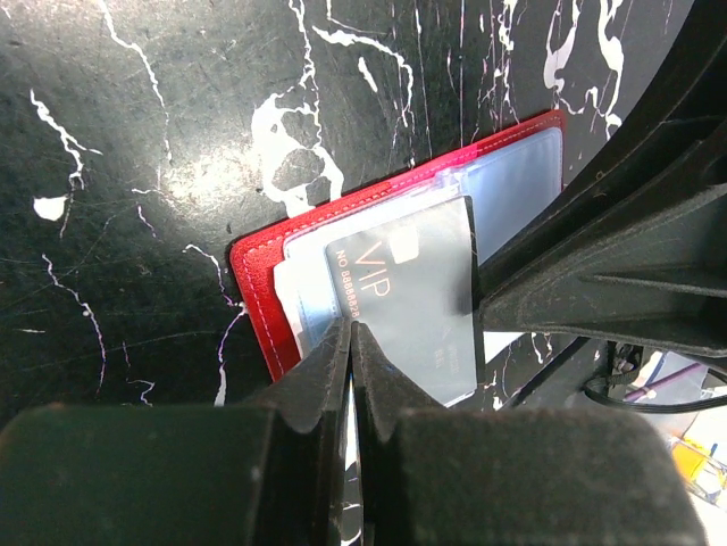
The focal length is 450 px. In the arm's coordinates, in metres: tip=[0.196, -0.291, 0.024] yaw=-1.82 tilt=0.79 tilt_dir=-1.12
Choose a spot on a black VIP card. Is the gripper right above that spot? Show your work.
Black VIP card: pixel (402, 272)
Going straight down, the gripper lands at: (332, 319)
Offset right in the image ≈ 0.019 m
Offset up in the image ≈ 0.019 m
Image right, in the arm's axes = (cos(yaw), sin(yaw)) = (cos(-1.82), sin(-1.82)) = (-0.247, -0.969)
Image up, in the arm's axes = (-sin(yaw), cos(yaw)) = (0.969, -0.247)
Move = offset right * image right + offset up * image up = 0.019 * (-0.247, -0.969) + 0.019 * (0.969, -0.247) = (0.014, -0.023) m
New position = tip + move = (0.196, -0.291) + (0.014, -0.023) = (0.210, -0.314) m
Distance to move = sqrt(0.014^2 + (-0.023)^2) = 0.027 m
Lined up (within 0.02 m)? 0.027 >= 0.02, so no
